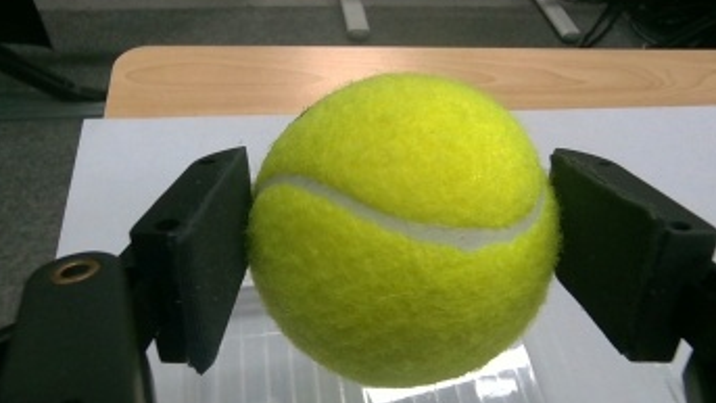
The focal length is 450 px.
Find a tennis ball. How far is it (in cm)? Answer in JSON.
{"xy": [403, 232], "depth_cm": 6.5}
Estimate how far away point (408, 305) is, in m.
0.068
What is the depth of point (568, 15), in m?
1.801
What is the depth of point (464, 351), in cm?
7.5
